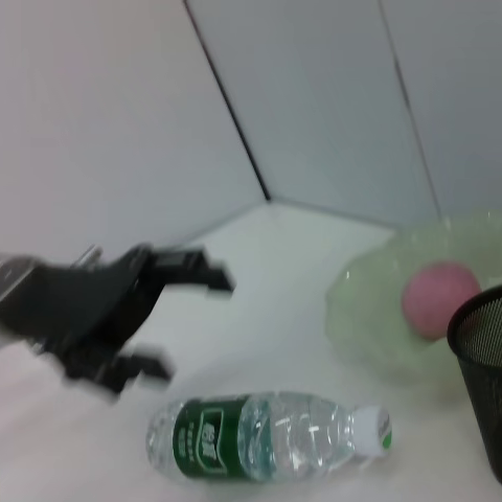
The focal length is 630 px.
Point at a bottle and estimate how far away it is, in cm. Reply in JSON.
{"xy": [265, 435], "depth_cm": 43.2}
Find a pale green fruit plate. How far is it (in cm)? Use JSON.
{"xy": [363, 303], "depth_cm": 57.3}
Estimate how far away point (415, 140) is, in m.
0.640
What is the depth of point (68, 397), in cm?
66.2
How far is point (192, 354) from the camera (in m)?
0.657
